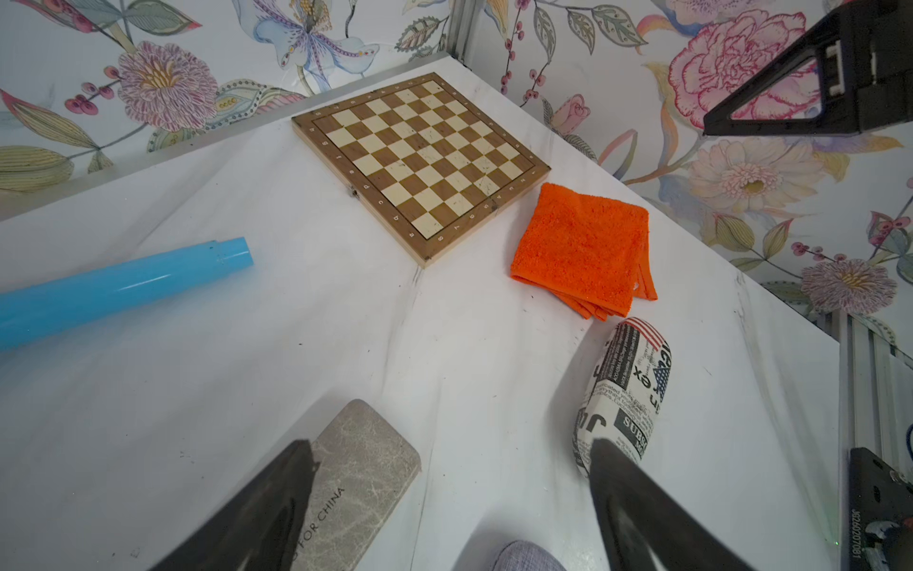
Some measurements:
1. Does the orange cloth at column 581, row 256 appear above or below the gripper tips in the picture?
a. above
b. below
a. above
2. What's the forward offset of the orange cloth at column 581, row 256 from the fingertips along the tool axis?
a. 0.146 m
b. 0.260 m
b. 0.260 m
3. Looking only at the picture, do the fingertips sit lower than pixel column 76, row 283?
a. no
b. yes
b. yes
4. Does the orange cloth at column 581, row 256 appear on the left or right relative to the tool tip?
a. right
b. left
a. right
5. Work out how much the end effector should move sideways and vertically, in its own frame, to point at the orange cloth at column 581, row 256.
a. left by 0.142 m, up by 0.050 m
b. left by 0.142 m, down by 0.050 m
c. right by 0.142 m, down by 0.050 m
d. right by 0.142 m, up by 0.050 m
c. right by 0.142 m, down by 0.050 m
